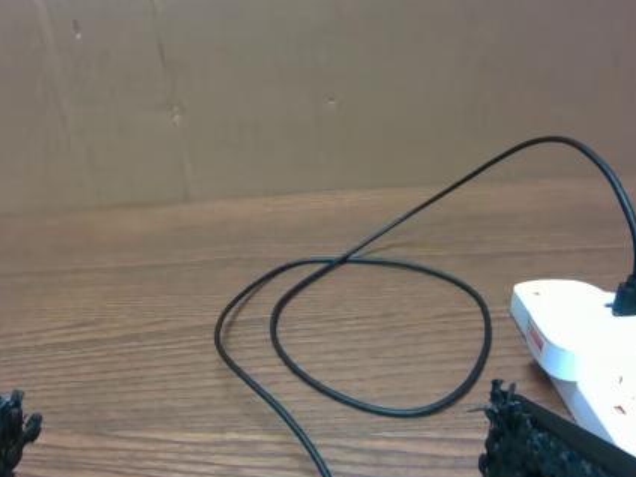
[request] How far does the black plug sit to either side of the jaws?
[reply] right: 8 inches
[request] gripper to the power strip: go left or go right?
[reply] right
[request] From the tips of the fingers, how far forward along the approach axis is the power strip?
[reply] 6 inches
[request] how far ahead of the gripper tips is the black plug along its axis
[reply] 7 inches
